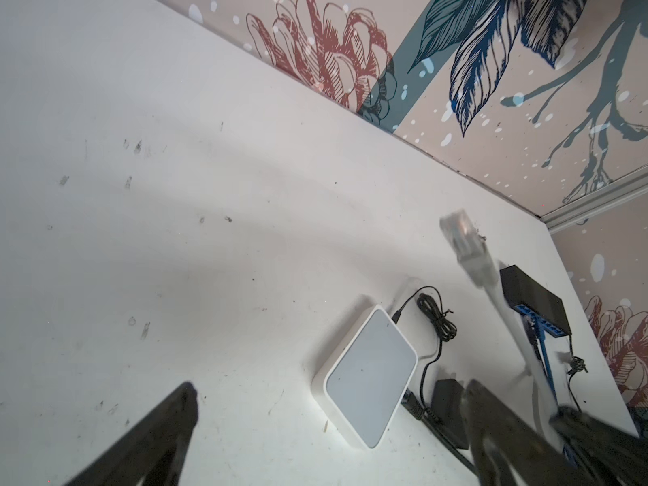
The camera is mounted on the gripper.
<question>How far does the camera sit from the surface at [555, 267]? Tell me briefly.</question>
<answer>63.1 centimetres, roughly.</answer>
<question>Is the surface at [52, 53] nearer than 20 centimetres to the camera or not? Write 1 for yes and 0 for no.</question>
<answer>0</answer>
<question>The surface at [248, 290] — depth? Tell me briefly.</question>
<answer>Around 24.7 centimetres.</answer>
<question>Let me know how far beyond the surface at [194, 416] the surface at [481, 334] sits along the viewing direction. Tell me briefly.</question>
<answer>The surface at [481, 334] is 29.6 centimetres farther back.</answer>
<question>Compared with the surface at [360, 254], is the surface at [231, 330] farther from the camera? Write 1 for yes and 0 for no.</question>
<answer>0</answer>
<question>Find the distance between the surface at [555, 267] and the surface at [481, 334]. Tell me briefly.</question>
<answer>40.2 centimetres or so.</answer>
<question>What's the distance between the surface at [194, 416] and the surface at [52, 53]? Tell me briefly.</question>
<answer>That's roughly 32.9 centimetres.</answer>
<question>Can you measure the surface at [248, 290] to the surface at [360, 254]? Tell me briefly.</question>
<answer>It's about 14.5 centimetres.</answer>
